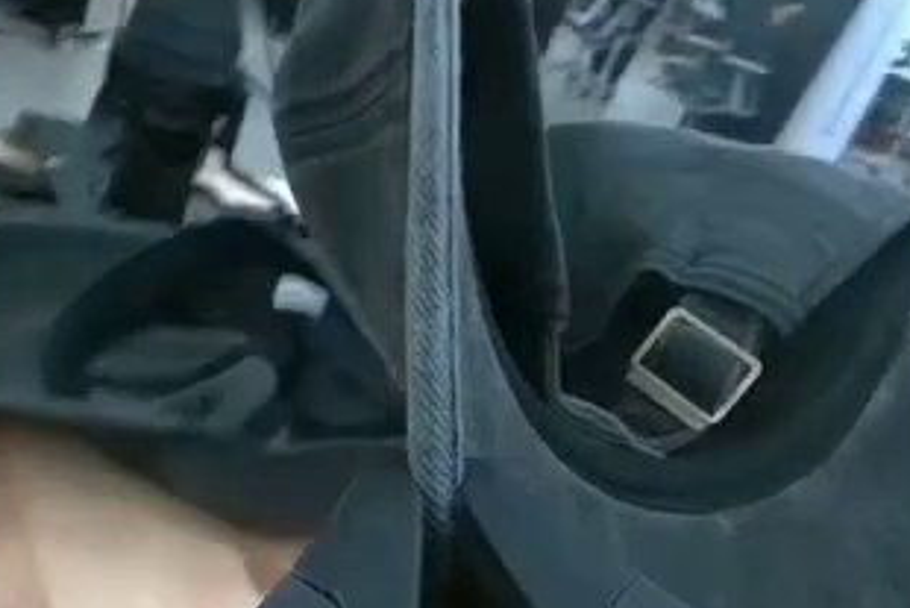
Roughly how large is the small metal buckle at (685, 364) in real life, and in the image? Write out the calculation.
Real span ~ 1.9 cm
Endpoints: (648, 337), (735, 402)
Span in pixels = sqrt((735 - 648)**2 + (402 - 337)**2) = 109 px
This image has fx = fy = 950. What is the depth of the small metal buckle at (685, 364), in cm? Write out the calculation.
Distance from the camera = focal length * real span / span in pixels = 950 * 1.9 / 109 = 16.6 cm
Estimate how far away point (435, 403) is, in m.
0.101
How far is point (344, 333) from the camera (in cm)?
53.3
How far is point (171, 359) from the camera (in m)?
0.518
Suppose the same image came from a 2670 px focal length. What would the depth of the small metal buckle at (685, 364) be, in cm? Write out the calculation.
Distance from the camera = focal length * real span / span in pixels = 2670 * 1.9 / 109 = 46.5 cm
